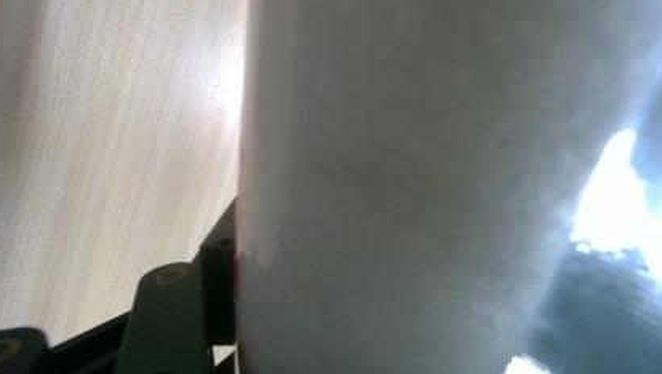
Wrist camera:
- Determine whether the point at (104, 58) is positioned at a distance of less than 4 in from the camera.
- No.
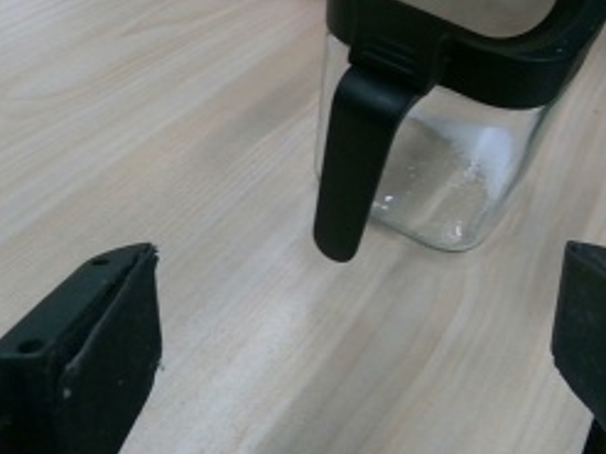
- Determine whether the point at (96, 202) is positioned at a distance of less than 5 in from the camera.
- No.
